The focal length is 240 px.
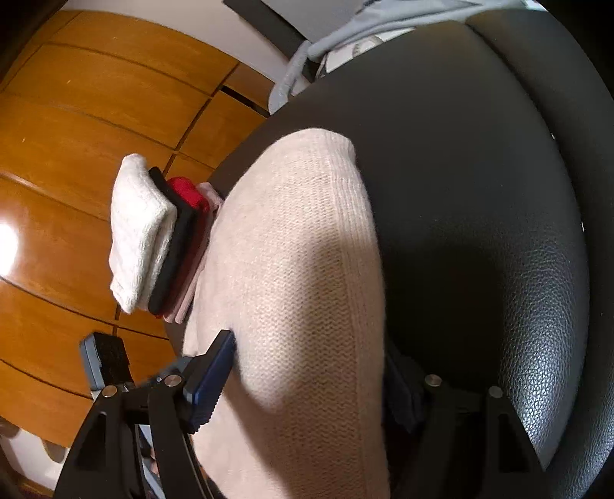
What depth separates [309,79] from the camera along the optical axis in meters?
0.665

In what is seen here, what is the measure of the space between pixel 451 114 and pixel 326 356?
0.180m

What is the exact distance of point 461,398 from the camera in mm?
62

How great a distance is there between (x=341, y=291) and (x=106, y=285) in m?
0.954

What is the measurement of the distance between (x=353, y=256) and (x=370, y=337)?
3.3 cm

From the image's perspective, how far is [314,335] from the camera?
84mm

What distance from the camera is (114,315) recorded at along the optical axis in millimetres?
689

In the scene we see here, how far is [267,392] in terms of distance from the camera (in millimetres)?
83

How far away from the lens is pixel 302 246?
99 millimetres

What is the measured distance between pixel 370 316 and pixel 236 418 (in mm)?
81

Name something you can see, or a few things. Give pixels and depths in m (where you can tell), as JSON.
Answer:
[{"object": "wooden floor", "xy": [77, 114]}, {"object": "sweater", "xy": [299, 276], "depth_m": 0.094}]

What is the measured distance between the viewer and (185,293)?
0.393 metres

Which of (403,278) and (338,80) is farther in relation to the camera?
(338,80)

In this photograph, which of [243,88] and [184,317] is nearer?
[184,317]

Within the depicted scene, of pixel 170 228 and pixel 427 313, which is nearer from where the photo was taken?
pixel 427 313

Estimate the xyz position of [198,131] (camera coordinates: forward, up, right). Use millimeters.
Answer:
(849, 601, -458)

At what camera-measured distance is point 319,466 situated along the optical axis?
63mm

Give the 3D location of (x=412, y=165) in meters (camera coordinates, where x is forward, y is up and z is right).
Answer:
(0.140, 0.070, 0.076)
